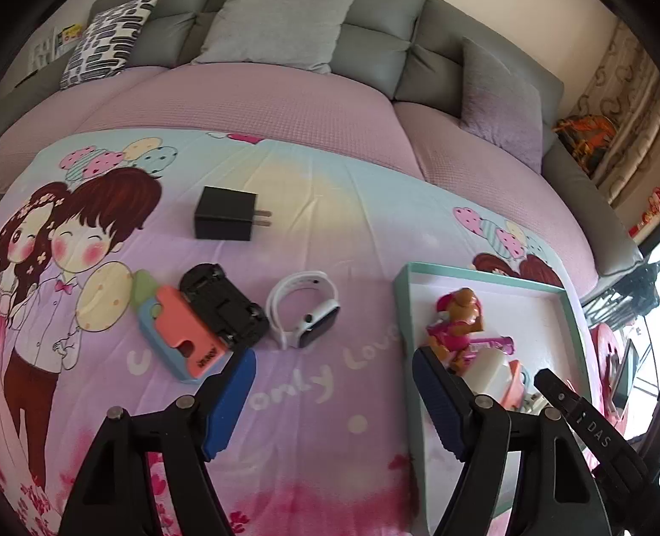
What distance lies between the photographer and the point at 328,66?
0.589 meters

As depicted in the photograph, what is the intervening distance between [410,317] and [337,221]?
12.1 cm

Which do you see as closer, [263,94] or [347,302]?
[347,302]

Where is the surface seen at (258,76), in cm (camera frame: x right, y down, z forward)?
(-16.7, -45.2, 47.4)

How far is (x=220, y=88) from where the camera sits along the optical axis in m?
0.408

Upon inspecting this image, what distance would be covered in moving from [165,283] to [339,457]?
0.603 feet

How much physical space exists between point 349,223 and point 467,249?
0.155m

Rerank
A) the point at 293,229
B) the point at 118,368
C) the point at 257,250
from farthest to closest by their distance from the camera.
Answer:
the point at 293,229, the point at 257,250, the point at 118,368

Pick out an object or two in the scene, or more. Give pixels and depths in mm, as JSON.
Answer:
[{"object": "cloth", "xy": [316, 244], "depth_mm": 237}, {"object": "orange block", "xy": [184, 325], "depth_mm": 152}, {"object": "tray", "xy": [535, 323], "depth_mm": 252}]

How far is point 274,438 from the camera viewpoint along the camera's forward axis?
14.3cm

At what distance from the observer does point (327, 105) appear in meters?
0.448

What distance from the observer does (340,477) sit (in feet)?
0.441

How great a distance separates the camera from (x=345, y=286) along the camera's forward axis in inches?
8.69

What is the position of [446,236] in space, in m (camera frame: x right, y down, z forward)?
(0.141, -0.040, 0.294)

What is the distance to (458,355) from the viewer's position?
0.175 meters

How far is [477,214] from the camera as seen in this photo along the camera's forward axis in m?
0.351

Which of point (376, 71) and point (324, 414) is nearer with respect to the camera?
point (324, 414)

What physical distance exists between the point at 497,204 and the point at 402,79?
594mm
